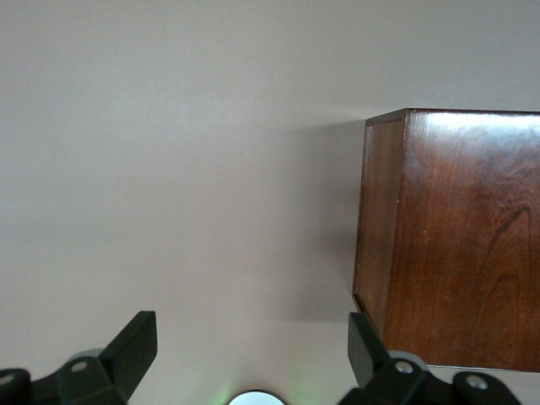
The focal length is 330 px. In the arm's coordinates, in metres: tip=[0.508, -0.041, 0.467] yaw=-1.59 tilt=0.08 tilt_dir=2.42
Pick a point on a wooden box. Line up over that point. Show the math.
Wooden box: at (447, 267)
Where the gripper would land: (280, 201)
Gap right in the image ≈ 0.221 m
Gap up in the image ≈ -0.062 m
Image right, in the arm's axes = (cos(yaw), sin(yaw)) = (cos(-1.59), sin(-1.59)) = (-0.019, -1.000)
Image up, in the arm's axes = (-sin(yaw), cos(yaw)) = (1.000, -0.019)
Move = gap right × image right + gap up × image up = 0.221 × (-0.019, -1.000) + (-0.062) × (1.000, -0.019) = (-0.066, -0.220) m
New position = tip + move = (0.508, -0.041) + (-0.066, -0.220) = (0.442, -0.261) m
Length of the move = √((-0.066)² + (-0.220)²) = 0.230 m
Lined up before the move (within 0.02 m)? 0.230 ≥ 0.02, so no
